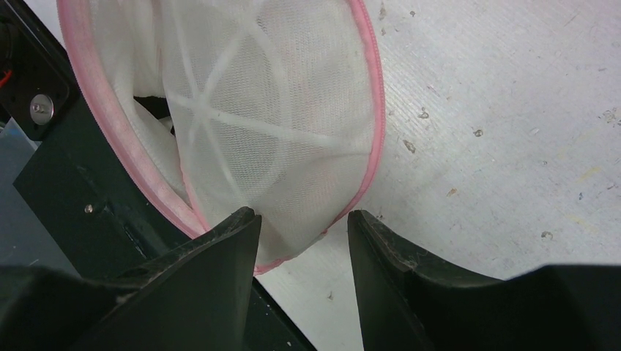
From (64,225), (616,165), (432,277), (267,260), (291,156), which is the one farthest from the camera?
(64,225)

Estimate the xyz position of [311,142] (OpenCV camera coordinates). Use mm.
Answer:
(1, -12, 123)

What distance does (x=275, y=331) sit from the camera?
0.822 ft

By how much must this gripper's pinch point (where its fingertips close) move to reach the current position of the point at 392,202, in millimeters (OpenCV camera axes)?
(63, 1, 77)

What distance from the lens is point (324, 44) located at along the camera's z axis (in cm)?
11.2

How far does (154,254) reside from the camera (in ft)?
0.908

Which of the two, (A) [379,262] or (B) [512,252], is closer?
(A) [379,262]

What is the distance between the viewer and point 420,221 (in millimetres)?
221

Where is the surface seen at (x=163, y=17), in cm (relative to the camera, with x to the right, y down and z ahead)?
(-6.3, -6.8, 13.6)

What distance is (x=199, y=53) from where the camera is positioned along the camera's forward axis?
129 millimetres

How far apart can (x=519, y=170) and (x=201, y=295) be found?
8.28 inches

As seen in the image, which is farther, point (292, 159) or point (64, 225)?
point (64, 225)

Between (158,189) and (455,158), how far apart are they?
187 mm

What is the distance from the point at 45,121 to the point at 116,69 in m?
0.211

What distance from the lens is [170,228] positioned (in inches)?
10.71

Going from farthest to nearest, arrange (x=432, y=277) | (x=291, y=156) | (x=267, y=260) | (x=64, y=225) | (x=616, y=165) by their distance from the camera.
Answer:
1. (x=64, y=225)
2. (x=616, y=165)
3. (x=267, y=260)
4. (x=291, y=156)
5. (x=432, y=277)

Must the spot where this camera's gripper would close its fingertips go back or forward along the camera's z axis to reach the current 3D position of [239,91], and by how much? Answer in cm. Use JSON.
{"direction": "back", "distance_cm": 2.3}

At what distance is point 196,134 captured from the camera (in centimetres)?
14.6

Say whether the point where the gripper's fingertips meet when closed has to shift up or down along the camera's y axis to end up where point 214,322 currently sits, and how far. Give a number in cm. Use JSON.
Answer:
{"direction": "down", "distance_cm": 2.1}

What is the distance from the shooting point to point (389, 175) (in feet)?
0.742

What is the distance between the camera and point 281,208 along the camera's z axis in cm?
14.0

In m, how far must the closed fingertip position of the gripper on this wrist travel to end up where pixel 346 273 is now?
0.107

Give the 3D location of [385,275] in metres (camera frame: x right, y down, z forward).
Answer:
(0.020, 0.026, 0.081)

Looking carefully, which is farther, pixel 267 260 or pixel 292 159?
pixel 267 260

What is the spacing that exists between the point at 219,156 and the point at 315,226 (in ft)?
0.174

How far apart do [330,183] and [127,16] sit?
126 mm

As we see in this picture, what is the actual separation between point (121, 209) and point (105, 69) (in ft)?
0.547
